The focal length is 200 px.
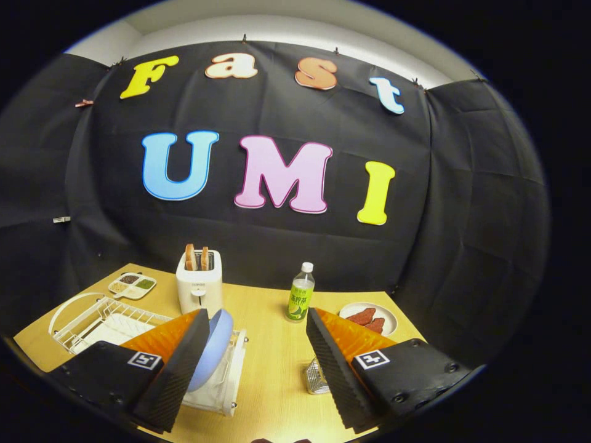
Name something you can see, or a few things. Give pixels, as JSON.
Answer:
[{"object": "round blue plate", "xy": [212, 348]}, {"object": "wire basket", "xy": [316, 377]}, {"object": "white wire dish rack", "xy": [108, 320]}]

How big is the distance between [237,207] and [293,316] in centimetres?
45.2

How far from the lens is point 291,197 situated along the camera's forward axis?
2.346 ft

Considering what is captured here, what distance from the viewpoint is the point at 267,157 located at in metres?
0.67

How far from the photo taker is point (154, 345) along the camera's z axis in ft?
0.21

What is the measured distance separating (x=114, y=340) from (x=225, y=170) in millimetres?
688

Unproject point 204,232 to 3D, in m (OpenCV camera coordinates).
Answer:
(-0.327, 0.046, 0.677)

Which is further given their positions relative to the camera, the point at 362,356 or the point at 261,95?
the point at 261,95

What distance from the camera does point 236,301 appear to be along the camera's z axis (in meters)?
0.58

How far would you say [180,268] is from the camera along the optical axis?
43.3 cm

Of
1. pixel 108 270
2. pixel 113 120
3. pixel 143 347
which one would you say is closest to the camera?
pixel 143 347

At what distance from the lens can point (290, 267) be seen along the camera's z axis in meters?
0.77

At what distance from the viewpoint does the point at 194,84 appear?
548 mm

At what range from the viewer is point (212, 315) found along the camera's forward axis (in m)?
0.44

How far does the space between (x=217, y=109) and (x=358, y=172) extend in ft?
2.00

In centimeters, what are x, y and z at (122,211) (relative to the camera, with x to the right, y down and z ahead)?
(-68.1, -5.8, 58.7)

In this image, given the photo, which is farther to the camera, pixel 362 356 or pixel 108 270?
pixel 108 270

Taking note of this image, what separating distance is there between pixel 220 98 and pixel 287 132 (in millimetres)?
308
